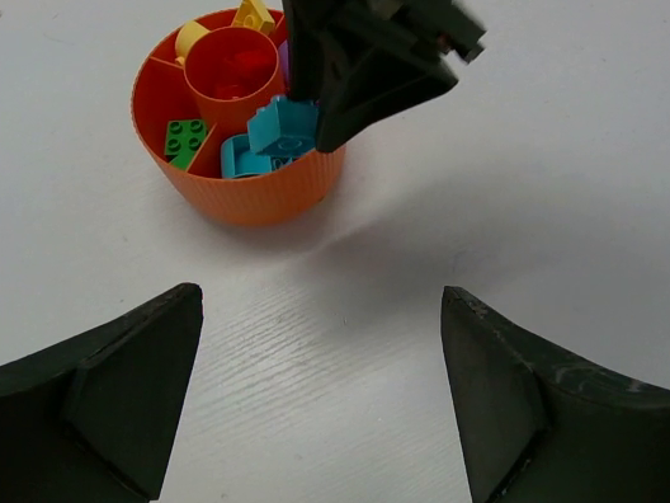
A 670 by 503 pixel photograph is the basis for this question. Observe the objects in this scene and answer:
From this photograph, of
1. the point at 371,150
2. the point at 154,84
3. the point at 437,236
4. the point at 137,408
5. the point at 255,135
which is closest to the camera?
the point at 137,408

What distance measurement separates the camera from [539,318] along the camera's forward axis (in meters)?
0.37

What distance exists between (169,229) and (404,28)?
280 mm

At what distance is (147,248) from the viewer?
40.0 centimetres

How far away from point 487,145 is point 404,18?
26.6 cm

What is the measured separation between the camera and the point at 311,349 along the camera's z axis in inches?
14.41

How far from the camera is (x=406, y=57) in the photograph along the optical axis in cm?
20.2

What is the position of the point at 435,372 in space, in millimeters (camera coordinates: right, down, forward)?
(72, 86, 357)

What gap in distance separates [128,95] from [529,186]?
1.203 feet

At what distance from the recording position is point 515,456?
0.279ft

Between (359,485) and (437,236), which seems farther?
(437,236)

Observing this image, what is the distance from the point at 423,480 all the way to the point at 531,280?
166 mm

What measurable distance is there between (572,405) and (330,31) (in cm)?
15.3

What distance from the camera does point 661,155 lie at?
0.41m

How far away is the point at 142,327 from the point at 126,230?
0.33 metres

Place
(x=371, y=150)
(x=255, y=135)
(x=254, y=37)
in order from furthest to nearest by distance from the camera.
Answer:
1. (x=371, y=150)
2. (x=254, y=37)
3. (x=255, y=135)

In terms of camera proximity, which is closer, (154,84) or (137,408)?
(137,408)

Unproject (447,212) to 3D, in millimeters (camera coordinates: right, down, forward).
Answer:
(91, -31, 402)

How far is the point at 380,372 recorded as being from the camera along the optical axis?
1.177 ft

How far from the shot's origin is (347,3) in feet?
0.54

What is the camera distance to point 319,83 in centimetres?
25.3

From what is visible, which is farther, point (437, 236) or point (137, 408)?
point (437, 236)

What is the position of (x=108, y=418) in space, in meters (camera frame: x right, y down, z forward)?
(-0.042, 0.031, 0.093)
